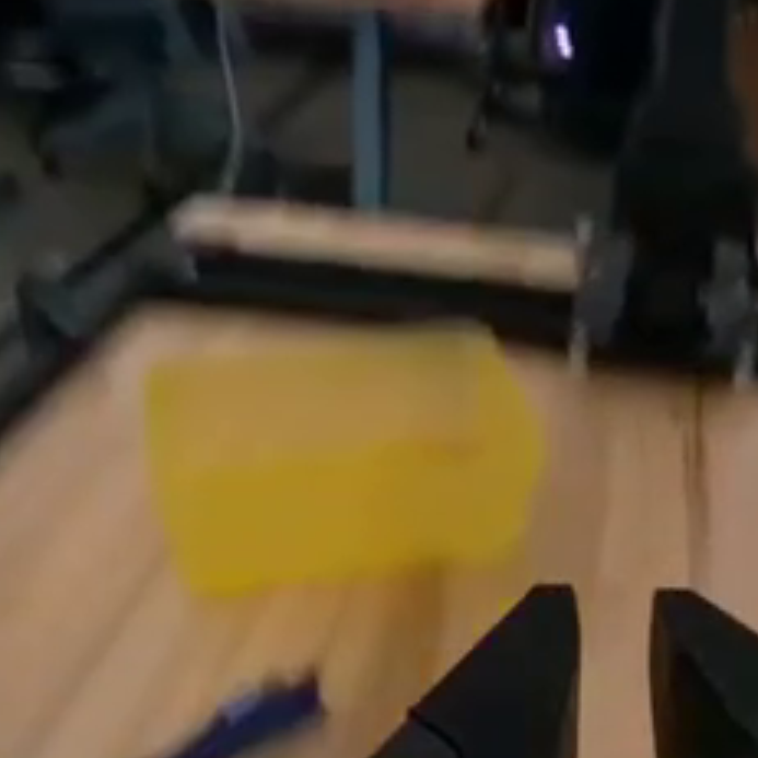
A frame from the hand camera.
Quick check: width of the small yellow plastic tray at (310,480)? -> About 18.3 cm.
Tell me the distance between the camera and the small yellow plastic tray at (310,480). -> About 48.7 cm.
